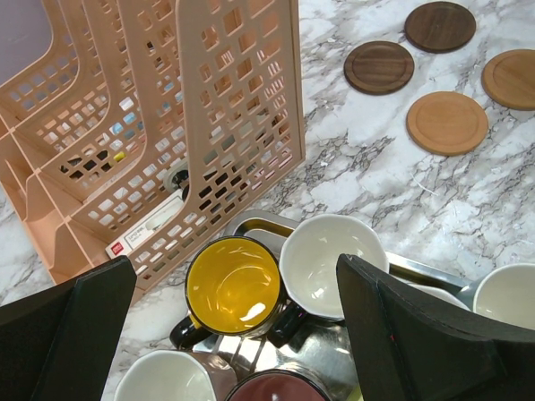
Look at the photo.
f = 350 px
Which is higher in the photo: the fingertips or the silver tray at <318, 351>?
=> The fingertips
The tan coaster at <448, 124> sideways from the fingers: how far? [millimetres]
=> 246 right
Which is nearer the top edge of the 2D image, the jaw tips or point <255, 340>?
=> The jaw tips
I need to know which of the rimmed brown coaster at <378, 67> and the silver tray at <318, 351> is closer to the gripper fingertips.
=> silver tray
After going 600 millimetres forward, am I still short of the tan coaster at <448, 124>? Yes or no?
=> No
